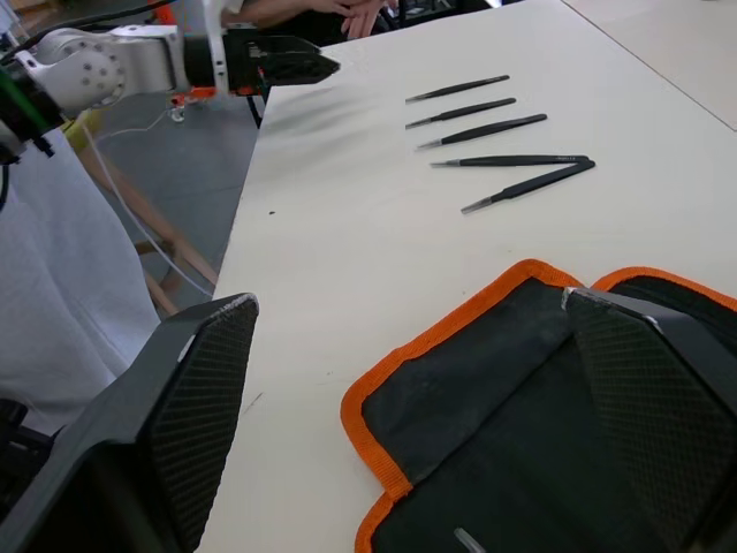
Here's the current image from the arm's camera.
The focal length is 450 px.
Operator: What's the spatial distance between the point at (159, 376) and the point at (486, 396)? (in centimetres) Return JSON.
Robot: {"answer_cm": 17.6}
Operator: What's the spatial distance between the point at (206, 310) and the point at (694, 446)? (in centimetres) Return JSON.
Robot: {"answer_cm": 8.1}
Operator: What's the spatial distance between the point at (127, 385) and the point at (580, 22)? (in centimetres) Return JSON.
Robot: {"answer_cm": 61.6}
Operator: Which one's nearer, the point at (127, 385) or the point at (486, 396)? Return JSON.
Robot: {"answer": "point at (127, 385)"}
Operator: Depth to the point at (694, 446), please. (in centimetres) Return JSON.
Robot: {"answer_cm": 6.3}
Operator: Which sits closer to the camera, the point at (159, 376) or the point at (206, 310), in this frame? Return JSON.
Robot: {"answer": "point at (159, 376)"}
